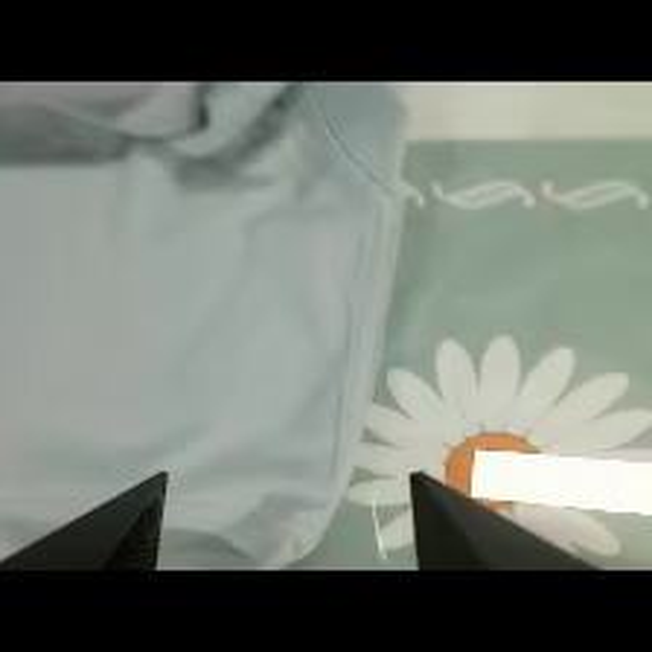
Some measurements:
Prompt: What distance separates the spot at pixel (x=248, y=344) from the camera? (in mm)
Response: The camera is 261 mm from the spot at pixel (x=248, y=344).

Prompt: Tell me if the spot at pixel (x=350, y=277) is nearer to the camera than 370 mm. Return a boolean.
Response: True

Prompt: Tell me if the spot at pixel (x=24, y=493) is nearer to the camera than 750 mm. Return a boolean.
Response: True

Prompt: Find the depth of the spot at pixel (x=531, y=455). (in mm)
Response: 260 mm, roughly.

